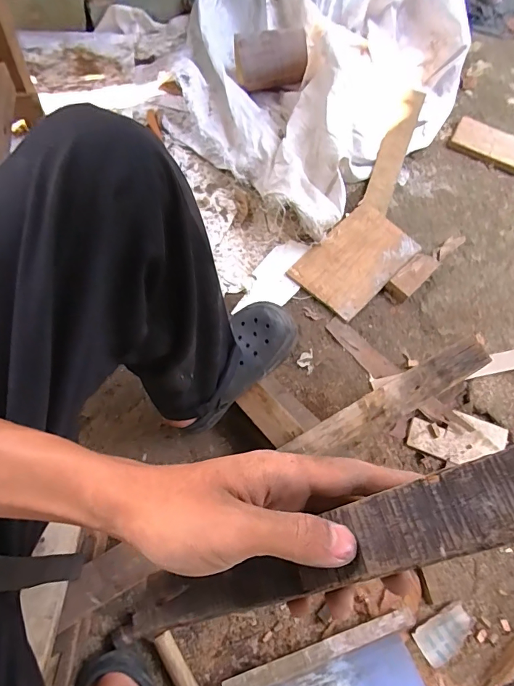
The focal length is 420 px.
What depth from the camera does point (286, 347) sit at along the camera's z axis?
676 mm

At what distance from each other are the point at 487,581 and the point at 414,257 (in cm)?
63.8

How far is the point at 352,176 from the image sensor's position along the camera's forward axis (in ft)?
3.37

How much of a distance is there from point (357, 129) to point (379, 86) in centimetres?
24.9

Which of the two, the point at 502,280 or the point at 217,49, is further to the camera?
the point at 217,49

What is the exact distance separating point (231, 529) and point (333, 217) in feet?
2.63

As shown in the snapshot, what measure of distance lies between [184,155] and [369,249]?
50.5 centimetres

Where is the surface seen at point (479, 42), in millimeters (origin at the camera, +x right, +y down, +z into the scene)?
(662, -893, 1309)

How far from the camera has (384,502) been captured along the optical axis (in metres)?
0.20

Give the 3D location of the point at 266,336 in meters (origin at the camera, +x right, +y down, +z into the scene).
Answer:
(0.014, -0.009, 0.672)

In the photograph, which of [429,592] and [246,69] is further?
[246,69]

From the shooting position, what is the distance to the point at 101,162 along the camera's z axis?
0.974ft

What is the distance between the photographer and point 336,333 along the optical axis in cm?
88.4

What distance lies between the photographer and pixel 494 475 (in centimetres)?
17.4

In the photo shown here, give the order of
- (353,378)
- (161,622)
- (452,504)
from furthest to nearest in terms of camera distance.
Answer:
(353,378) > (161,622) > (452,504)

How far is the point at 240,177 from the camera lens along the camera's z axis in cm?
99.4

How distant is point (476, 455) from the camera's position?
2.606 feet

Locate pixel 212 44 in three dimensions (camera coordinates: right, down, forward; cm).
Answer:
(-11.6, -77.1, 111.3)

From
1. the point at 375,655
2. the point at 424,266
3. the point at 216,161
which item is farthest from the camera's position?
the point at 216,161

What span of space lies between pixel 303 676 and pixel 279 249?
783 millimetres

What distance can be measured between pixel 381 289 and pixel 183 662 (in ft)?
2.54

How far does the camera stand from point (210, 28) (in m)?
1.13

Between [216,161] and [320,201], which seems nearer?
[320,201]
